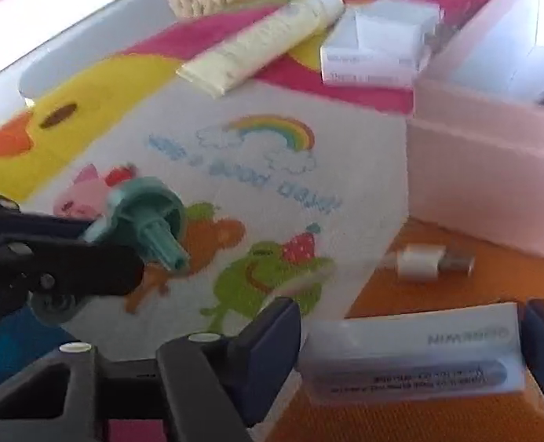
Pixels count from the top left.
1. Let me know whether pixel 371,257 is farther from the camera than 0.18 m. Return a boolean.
True
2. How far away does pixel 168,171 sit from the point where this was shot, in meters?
0.312 m
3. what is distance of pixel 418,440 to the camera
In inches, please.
7.0 in
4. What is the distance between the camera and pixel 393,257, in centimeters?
24.3 cm
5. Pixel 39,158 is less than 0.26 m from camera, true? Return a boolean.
False
